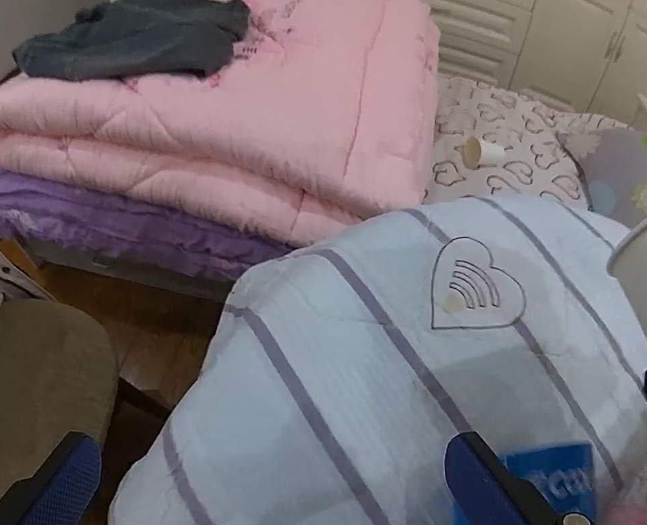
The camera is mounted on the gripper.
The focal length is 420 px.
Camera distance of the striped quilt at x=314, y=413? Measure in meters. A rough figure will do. 0.19 meters.
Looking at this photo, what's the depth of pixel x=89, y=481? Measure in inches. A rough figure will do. 3 inches.
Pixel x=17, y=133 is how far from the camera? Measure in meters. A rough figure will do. 0.67 meters.
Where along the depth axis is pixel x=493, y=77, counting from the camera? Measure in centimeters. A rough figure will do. 160 centimeters.
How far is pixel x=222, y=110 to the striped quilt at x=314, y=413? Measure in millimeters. 534 millimeters.
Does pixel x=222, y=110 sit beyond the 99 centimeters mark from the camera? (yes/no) No.
